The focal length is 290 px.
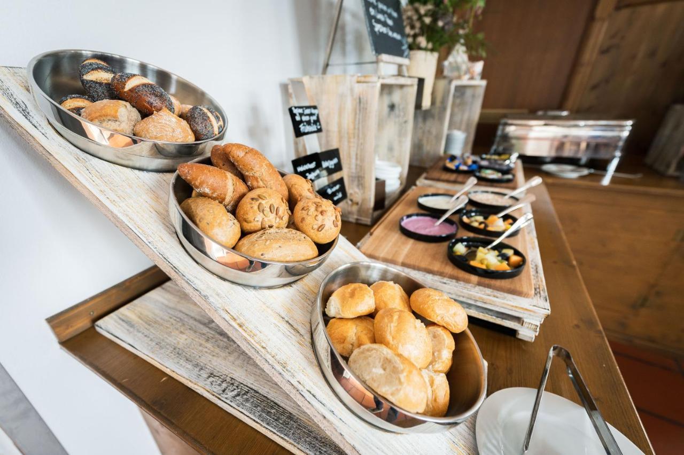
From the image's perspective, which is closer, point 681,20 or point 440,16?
point 440,16

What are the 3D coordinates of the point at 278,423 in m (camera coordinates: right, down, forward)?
(-0.12, 0.36, 0.53)

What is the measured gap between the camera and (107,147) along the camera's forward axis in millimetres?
509

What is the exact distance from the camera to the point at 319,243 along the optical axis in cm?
57

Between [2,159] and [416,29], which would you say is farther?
[416,29]

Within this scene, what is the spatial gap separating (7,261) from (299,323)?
2.04ft

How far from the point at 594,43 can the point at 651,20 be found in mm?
377

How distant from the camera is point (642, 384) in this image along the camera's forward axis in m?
1.73

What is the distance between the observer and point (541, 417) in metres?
0.51

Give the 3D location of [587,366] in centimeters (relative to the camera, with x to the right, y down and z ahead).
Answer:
(59, 33, 69)

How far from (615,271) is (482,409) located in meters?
2.83

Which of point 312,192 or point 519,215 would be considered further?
point 519,215

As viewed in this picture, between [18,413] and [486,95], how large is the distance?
13.9ft

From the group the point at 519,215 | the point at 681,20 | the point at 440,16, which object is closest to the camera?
the point at 519,215

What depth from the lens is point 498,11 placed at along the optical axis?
10.2ft

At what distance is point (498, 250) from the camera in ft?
3.10

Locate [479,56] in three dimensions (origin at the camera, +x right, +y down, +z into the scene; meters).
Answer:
(1.55, -1.93, 3.25)

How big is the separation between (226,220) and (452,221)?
914 millimetres

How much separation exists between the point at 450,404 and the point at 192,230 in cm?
49

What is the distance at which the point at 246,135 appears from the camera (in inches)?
41.2

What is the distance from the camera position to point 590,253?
2537mm

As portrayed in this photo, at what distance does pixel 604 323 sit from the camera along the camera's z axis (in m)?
2.47

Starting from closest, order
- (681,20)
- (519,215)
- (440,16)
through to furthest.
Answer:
(519,215)
(440,16)
(681,20)
